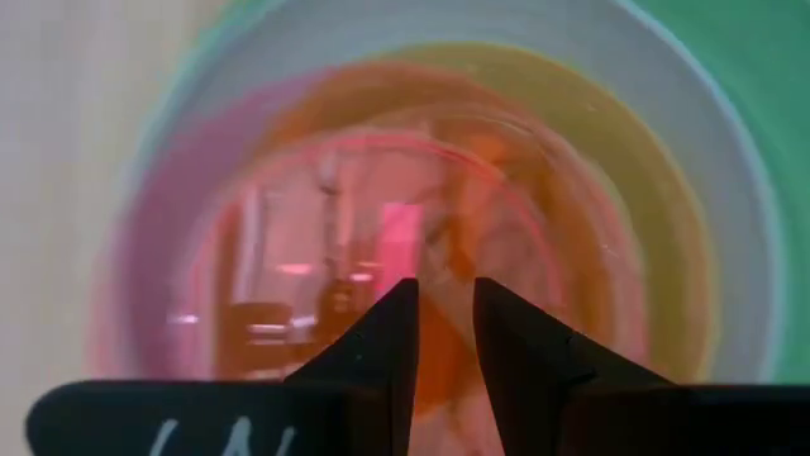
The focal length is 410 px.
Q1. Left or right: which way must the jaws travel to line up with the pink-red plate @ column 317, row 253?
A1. left

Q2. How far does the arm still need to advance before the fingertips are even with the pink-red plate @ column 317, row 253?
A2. ~0.030 meters

